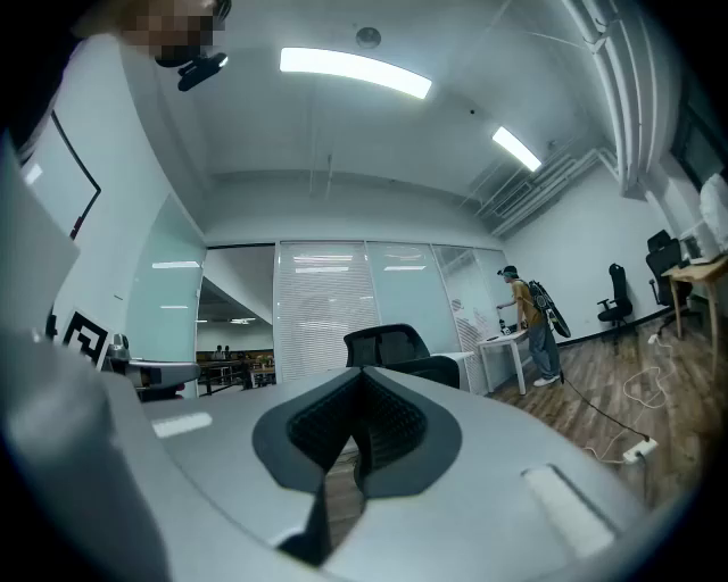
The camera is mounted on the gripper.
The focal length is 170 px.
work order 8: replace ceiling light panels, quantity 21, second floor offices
At what distance from the camera does pixel (424, 256) appear (feet)? about 8 feet
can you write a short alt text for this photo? a fisheye view from a gripper of an office room with glass partitions, a wooden floor and a person standing at a small table.
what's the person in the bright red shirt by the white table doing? the person by the white table is actually wearing a yellowish-brown shirt, and they seem to be reaching toward the table.
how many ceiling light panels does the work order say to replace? the work order says to replace 21 ceiling light panels.
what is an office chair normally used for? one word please sitting
